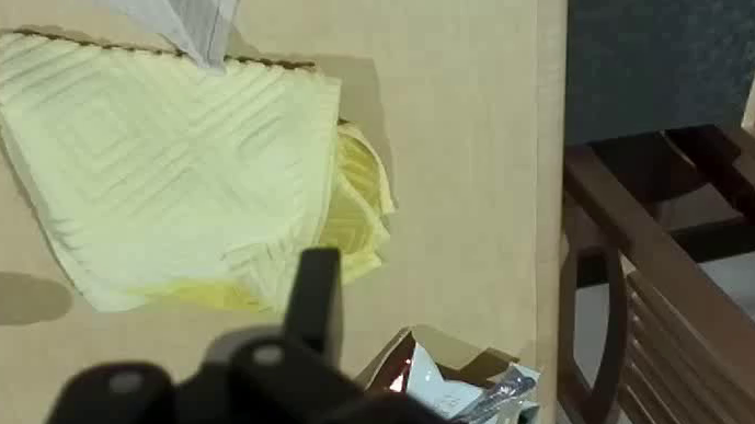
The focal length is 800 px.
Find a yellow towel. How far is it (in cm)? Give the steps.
Pixel: (195, 173)
Endpoints: (14, 166), (390, 211)
Size in pixels = √((390 - 14)² + (211 - 166)²) = 379 px
True size ≈ 25.8 cm
Depth = focal length × true size / size in pixels = 800 × 25.8 / 379 = 54.5 cm
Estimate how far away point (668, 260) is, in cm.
92.4
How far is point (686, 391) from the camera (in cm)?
92.4
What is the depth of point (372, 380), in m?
0.73
